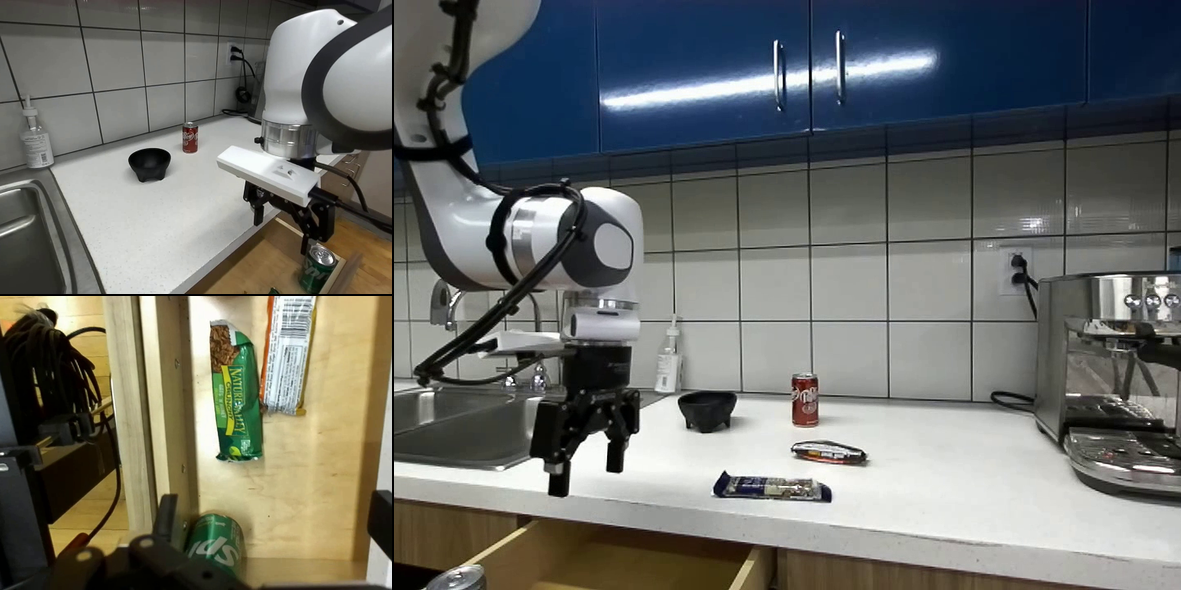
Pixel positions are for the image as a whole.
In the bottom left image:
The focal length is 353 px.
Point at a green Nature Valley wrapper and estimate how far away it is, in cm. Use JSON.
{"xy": [236, 398], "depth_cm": 32.3}
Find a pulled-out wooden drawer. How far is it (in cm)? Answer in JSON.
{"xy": [306, 489], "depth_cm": 37.9}
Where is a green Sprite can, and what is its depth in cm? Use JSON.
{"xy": [217, 542], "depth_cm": 33.8}
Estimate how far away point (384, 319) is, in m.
0.319
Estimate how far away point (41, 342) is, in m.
0.381
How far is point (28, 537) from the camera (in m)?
0.337
